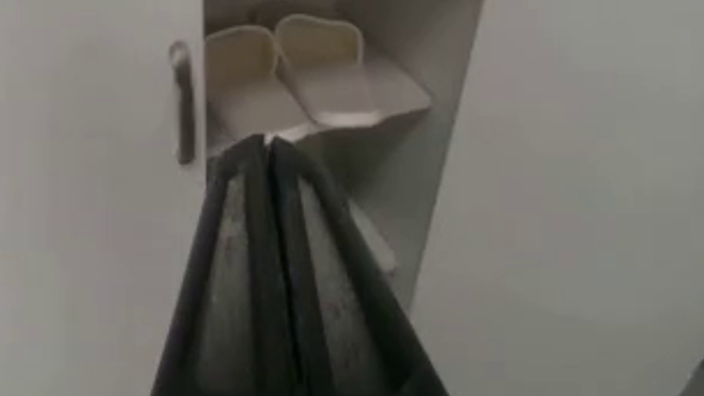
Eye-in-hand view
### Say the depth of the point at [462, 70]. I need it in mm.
About 656 mm

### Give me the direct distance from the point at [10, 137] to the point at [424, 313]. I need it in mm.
About 475 mm

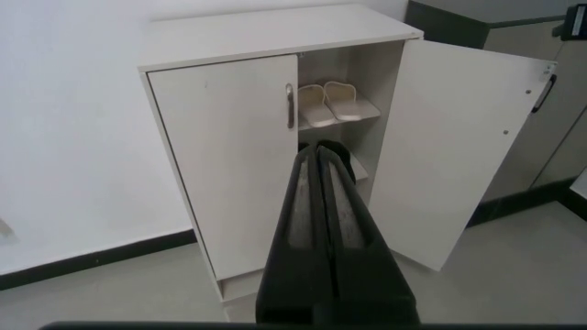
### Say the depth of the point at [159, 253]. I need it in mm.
About 1094 mm

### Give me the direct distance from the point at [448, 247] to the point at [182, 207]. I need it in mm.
About 818 mm

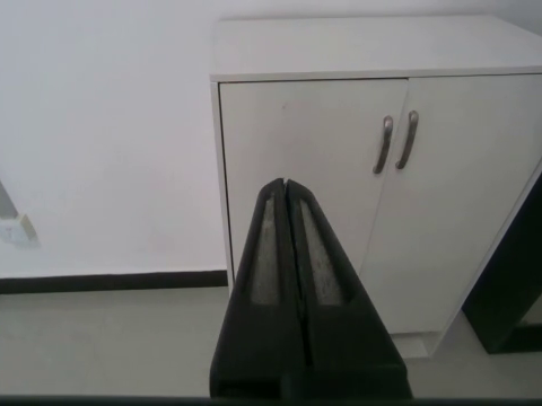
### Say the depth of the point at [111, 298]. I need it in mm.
About 1105 mm

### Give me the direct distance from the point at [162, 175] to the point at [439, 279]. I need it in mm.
About 654 mm

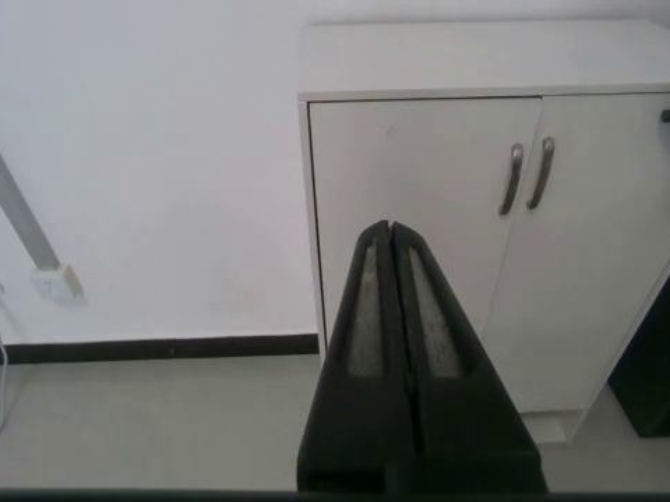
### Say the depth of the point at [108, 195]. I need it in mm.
About 868 mm

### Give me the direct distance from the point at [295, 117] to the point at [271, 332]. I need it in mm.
About 556 mm

